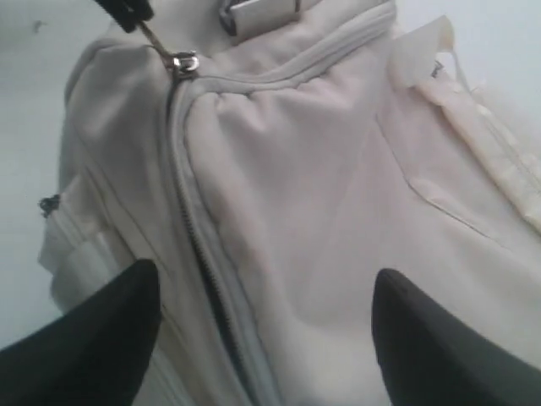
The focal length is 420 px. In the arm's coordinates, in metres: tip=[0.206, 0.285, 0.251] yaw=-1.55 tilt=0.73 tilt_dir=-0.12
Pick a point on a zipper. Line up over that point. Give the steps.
Zipper: pixel (204, 271)
Spot straight below the gripper: (248, 310)
Gap right in the image: about -0.019 m
Gap up in the image: about 0.015 m
Image right, in the arm's axes = (cos(yaw), sin(yaw)) = (cos(-1.55), sin(-1.55)) = (0.021, -1.000)
Image up, in the arm's axes = (-sin(yaw), cos(yaw)) = (1.000, 0.021)
Move = gap right * image right + gap up * image up = -0.019 * (0.021, -1.000) + 0.015 * (1.000, 0.021) = (0.015, 0.019) m
New position = tip + move = (0.206, 0.285) + (0.015, 0.019) = (0.221, 0.304) m
Distance to move = sqrt(0.015^2 + 0.019^2) = 0.024 m
Already lined up (within 0.02 m)? 0.024 >= 0.02, so no
